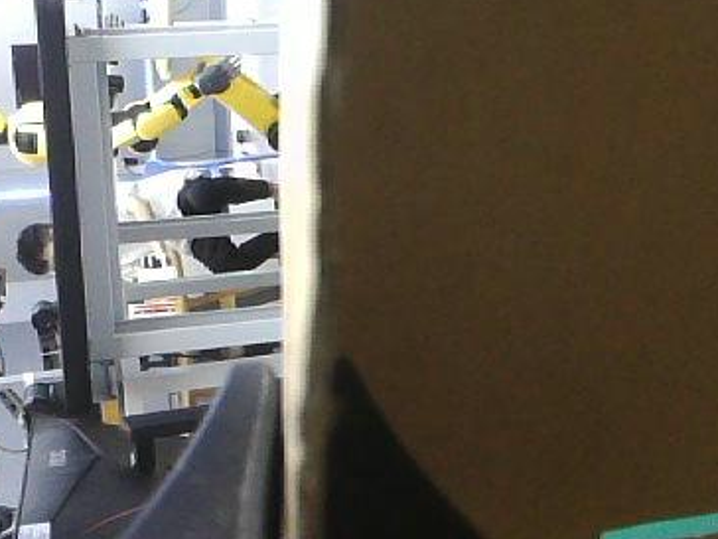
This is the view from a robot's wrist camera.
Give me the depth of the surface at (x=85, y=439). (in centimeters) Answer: 150.2 centimeters
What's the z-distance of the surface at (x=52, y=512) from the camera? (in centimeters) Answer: 146.7 centimeters
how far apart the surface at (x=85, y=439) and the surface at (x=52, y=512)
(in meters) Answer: 0.113 meters
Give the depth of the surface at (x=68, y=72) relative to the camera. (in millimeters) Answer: 1276 millimeters
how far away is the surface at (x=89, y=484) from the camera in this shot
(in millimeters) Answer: 1498 millimeters
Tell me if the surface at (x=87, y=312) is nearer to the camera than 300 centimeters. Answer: yes
